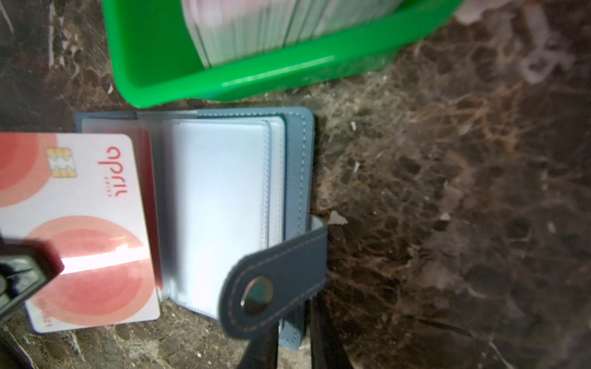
In this wrist-cam shot, is the green tray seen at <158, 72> on the left or the right side of the fingers? Left.
Along the approach direction, how far is the green tray past the fingertips in metres? 0.020 m.
Straight-line distance, gripper fingertips to the card holder seen at <292, 269> in metres? 0.040 m.
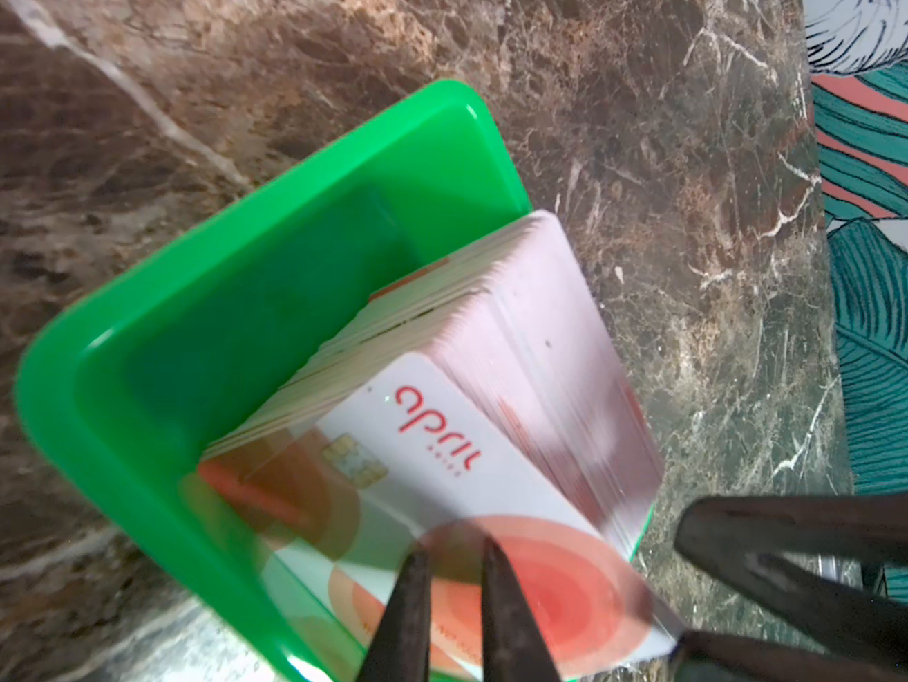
In this wrist-cam shot, is the green tray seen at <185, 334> on the left or the right side of the fingers? Left.
Along the approach direction, how far is the green tray past the fingertips in metres? 0.026 m.
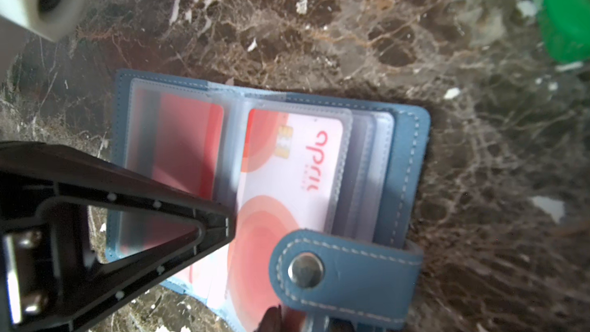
In this wrist-cam shot, is the green tray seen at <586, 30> on the left or the right side of the fingers? Right.
Along the approach direction, how far is the credit card seen at <290, 162> past the fingertips in metres? 0.038 m.
